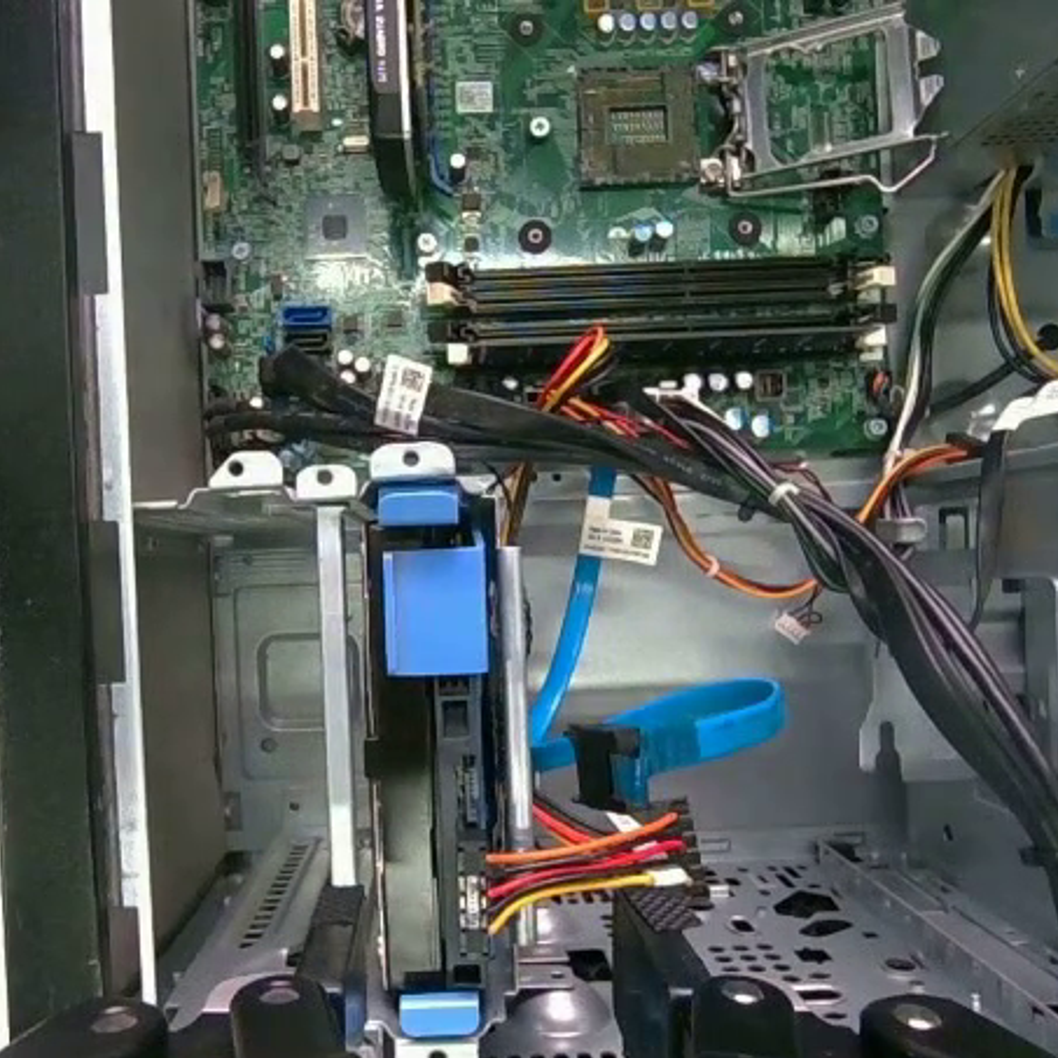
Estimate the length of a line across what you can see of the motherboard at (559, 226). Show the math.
Actual size ~ 24.3 cm
Opposite edges: (199, 226), (884, 226)
Apparent size = 884 - 199 = 685 px
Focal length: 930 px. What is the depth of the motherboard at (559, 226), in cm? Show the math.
Distance from the camera = focal length * actual size / apparent size = 930 * 24.3 / 685 = 33.0 cm
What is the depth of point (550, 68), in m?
0.329
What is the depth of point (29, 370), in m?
0.175
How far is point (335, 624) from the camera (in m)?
0.194
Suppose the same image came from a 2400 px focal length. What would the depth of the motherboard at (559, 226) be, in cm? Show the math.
Distance from the camera = focal length * actual size / apparent size = 2400 * 24.3 / 685 = 85.1 cm
